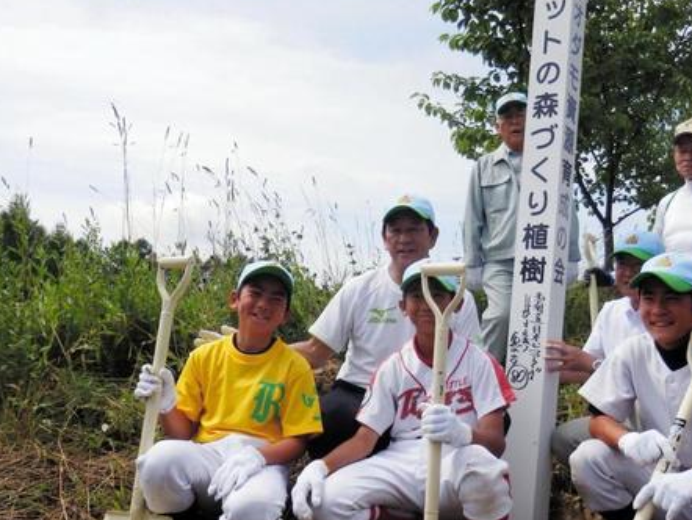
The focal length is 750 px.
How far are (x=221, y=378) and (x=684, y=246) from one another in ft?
8.22

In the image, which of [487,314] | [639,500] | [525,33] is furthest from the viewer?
[525,33]

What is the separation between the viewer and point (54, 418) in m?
4.10

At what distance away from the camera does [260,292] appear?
3.31 metres

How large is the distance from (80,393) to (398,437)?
1.95 meters

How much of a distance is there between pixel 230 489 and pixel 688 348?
1.82 m

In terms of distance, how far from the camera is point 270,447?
10.3 ft

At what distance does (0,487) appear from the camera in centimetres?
365

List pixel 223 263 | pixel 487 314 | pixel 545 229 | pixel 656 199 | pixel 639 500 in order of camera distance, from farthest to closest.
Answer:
pixel 656 199 → pixel 223 263 → pixel 487 314 → pixel 545 229 → pixel 639 500

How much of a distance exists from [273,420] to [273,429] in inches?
1.6

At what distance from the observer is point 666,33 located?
702 cm

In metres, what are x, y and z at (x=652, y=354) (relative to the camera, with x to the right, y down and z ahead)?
(1.21, 0.37, 2.89)

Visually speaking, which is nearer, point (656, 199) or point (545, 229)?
point (545, 229)

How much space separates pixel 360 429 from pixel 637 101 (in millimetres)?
5460

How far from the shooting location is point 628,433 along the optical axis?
2753 millimetres

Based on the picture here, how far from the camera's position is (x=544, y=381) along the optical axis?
3407mm

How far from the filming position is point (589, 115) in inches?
267

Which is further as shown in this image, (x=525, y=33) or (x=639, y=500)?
(x=525, y=33)

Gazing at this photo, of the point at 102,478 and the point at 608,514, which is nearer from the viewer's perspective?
the point at 608,514

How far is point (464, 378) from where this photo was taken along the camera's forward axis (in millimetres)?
3153

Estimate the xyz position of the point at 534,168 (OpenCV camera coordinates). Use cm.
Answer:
(90, -44, 356)

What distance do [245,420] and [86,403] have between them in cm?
137

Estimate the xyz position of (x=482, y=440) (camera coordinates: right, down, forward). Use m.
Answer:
(0.55, 0.72, 2.95)
